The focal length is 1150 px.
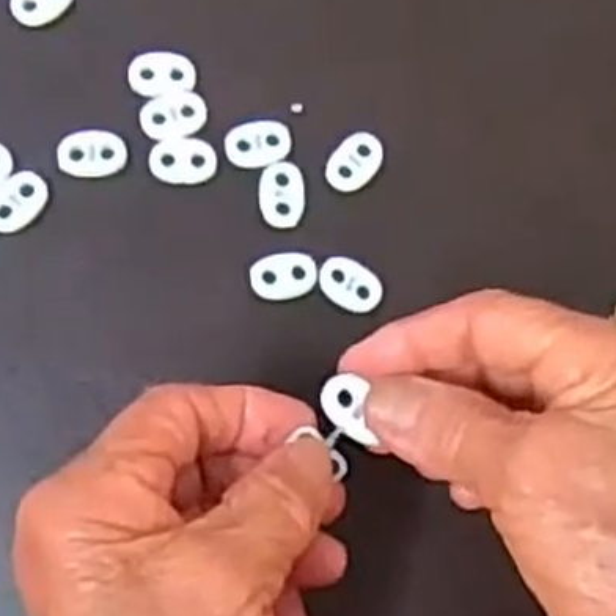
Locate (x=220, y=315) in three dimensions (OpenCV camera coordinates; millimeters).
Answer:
(-30, 2, 396)

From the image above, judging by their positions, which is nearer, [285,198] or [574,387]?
[574,387]

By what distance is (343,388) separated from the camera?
321mm

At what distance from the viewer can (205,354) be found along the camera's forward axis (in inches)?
15.53

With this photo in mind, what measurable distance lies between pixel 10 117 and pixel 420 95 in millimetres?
143

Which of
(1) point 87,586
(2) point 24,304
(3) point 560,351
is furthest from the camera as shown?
(2) point 24,304

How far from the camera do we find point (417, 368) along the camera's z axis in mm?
313

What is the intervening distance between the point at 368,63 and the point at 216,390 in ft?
0.52

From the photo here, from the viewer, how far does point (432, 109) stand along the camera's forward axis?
412 mm

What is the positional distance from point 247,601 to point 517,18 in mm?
251

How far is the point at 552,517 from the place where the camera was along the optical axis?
267mm

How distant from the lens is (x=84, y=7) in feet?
1.32

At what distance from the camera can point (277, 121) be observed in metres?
0.40

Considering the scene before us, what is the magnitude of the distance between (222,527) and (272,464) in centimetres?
3.1

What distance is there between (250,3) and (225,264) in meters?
0.09

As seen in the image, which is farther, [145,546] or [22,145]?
[22,145]

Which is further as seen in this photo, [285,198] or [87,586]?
[285,198]

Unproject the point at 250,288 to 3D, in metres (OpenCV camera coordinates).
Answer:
(-0.020, -0.007, 0.397)

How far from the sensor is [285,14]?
0.41m

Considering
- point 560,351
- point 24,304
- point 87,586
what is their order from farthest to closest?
point 24,304, point 560,351, point 87,586

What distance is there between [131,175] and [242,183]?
1.50 inches

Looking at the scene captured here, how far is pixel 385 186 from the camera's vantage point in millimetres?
407

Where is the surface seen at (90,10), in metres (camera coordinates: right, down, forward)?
(-0.076, -0.104, 0.404)
